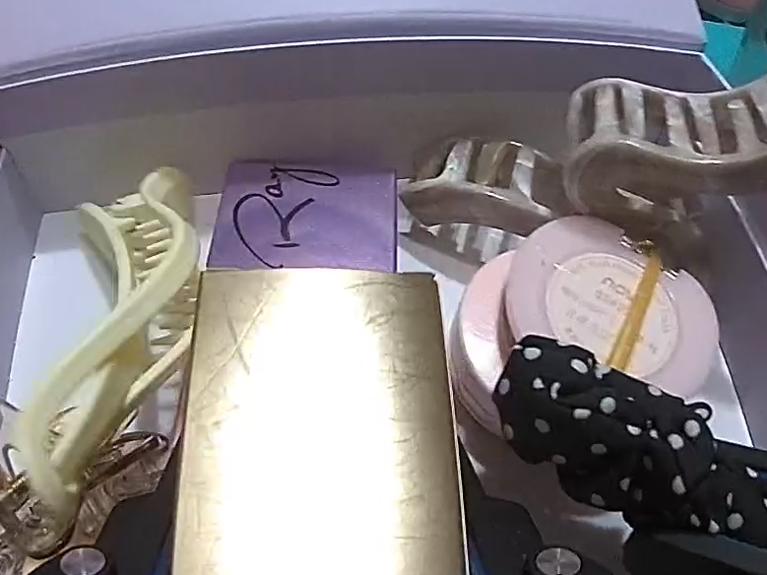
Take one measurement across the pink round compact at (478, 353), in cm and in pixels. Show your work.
True size ≈ 3.9 cm
Endpoints: (469, 415), (492, 259)
Size in pixels = √((492 − 469)² + (415 − 259)²) = 158 px
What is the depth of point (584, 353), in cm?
10.4
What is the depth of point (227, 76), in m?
0.15
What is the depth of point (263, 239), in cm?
15.9
